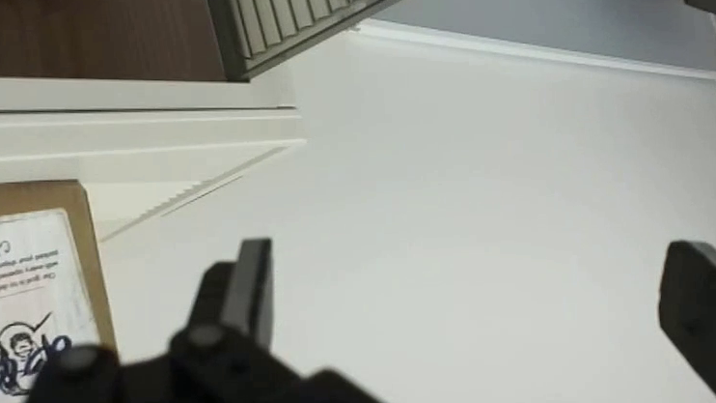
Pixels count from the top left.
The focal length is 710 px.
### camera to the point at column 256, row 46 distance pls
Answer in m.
0.393

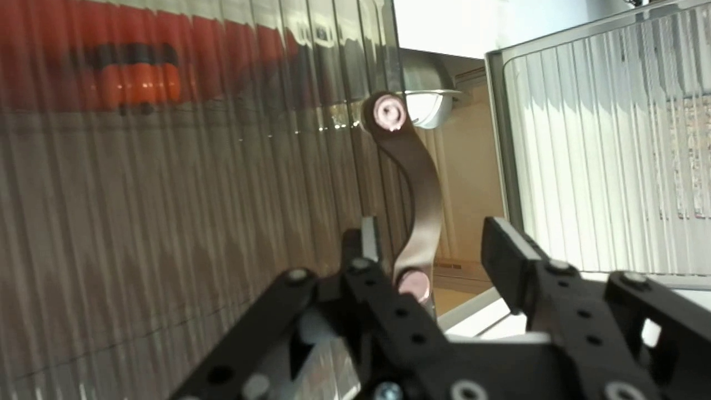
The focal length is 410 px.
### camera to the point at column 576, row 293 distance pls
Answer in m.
0.110

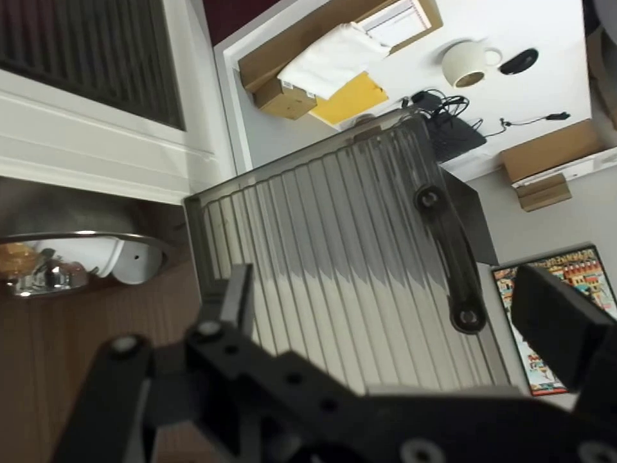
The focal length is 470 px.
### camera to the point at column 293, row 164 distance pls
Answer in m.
0.341

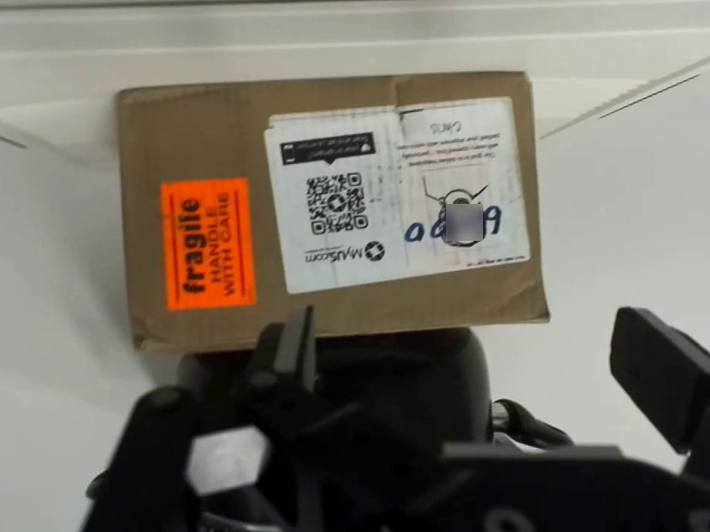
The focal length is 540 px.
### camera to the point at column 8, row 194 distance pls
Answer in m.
0.573

